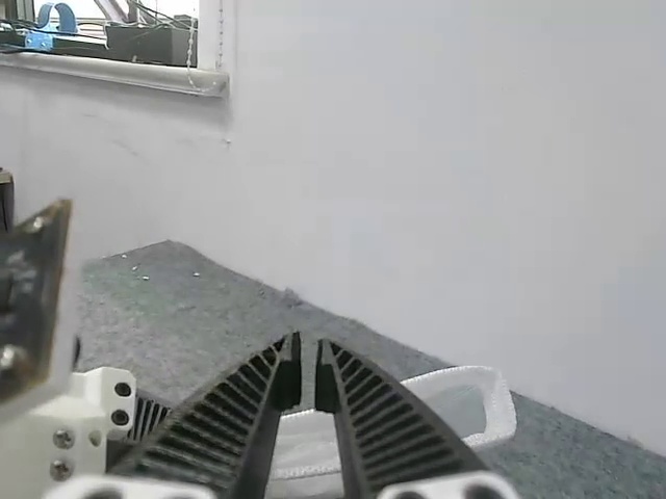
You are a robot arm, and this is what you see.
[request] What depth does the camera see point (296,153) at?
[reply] About 63.2 cm from the camera.
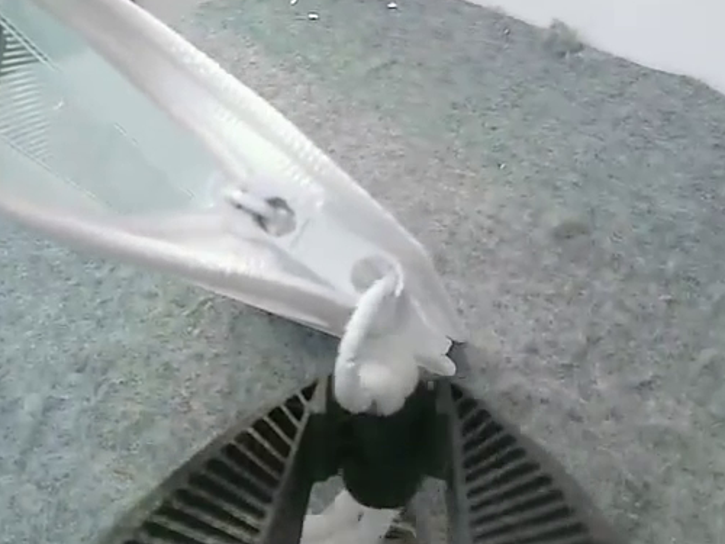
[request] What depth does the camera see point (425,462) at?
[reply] About 12.2 cm from the camera.
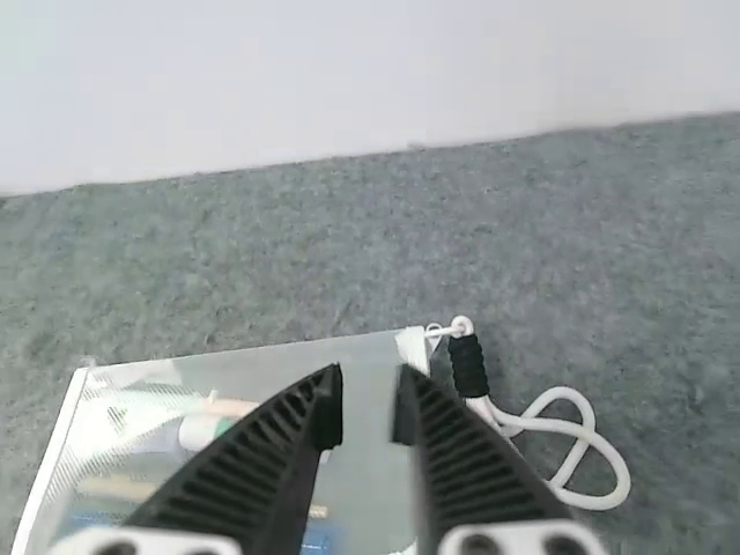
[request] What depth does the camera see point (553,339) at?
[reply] About 32.1 cm from the camera.
